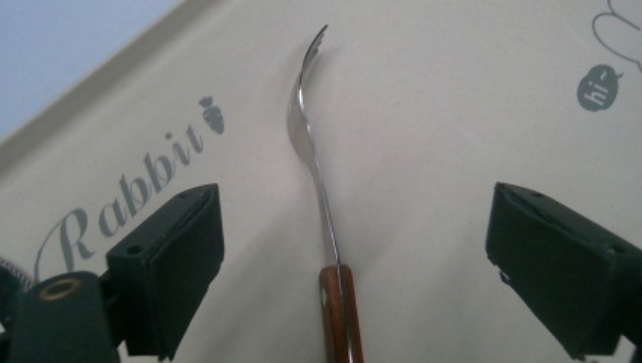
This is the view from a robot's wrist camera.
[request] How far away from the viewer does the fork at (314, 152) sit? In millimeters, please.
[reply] 149
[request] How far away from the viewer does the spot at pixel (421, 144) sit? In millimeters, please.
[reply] 153
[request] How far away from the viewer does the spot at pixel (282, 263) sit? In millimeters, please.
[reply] 134
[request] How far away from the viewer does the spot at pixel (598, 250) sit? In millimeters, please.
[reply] 62
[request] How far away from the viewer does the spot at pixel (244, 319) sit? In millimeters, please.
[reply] 127
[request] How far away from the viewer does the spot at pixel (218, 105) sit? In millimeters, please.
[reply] 153
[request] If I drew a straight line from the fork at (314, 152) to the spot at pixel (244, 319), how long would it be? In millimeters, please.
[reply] 75
